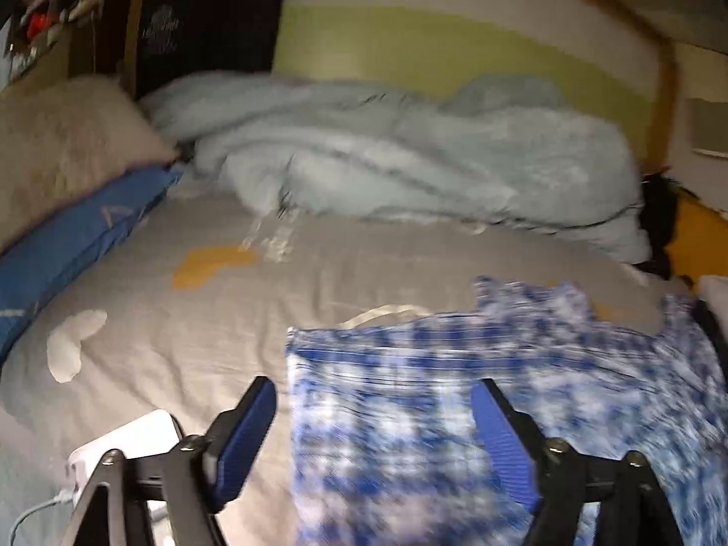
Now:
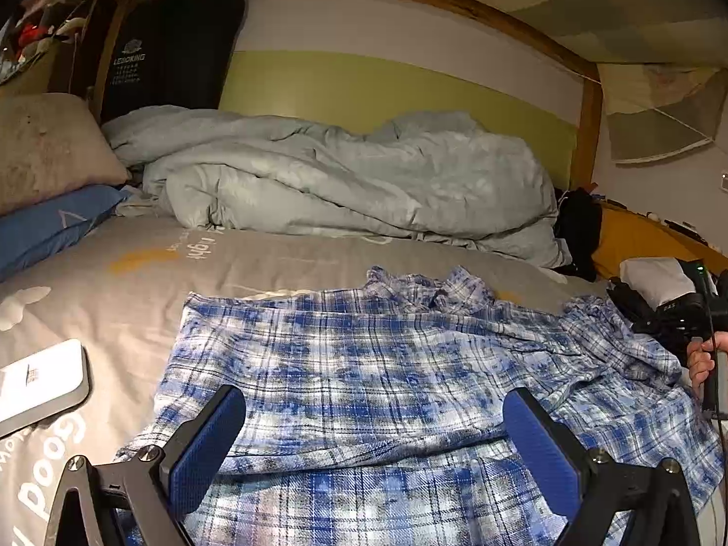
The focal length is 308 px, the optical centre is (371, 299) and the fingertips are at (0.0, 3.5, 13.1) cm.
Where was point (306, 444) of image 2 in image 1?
[459, 528]
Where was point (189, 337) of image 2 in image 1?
[308, 405]
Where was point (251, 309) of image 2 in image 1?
[366, 350]
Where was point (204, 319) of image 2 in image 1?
[317, 372]
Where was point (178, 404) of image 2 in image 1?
[329, 509]
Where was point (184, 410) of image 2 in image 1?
[336, 514]
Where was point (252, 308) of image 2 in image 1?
[368, 349]
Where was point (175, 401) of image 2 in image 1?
[325, 506]
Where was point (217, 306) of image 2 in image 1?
[327, 348]
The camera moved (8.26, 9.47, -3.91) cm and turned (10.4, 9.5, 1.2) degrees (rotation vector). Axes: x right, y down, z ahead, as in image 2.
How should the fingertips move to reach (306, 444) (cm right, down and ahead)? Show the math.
In image 1: (459, 528)
Lens distortion: too large to triangulate
Depth ≈ 18.1 cm
Right of the camera ≈ -4.2 cm
Down from the camera ≈ 9.4 cm
Offset = (right, down, depth) − fingertips = (-4.2, 9.4, 18.1) − (0.0, 3.5, 13.1) = (-4.2, 5.9, 5.0) cm
Is that point where the fingertips would close? no
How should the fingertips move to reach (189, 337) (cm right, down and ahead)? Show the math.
In image 1: (308, 405)
Lens distortion: large, but it has little effect on this depth
With the camera's turn undone = (308, 405) rotated by (-10.4, -9.5, -1.2) degrees = (247, 482)
Disparity in y = 482 − 337 = 145 px
Pixels from centre = 482 − 299 = 183 px
Depth = (focal length × move down − pixels from centre × move ahead) ÷ disparity = (308 × 9.47 − 183 × (-3.91)) ÷ 145 = (2916.76 − (-715.53)) ÷ 145 = 3632.29 ÷ 145 = 25.1 cm
Right of the camera ≈ -17.1 cm
Down from the camera ≈ 3.5 cm
Offset = (right, down, depth) − fingertips = (-17.1, 3.5, 25.1) − (0.0, 3.5, 13.1) = (-17.1, 0.0, 12.0) cm
Is that point where the fingertips would close? no
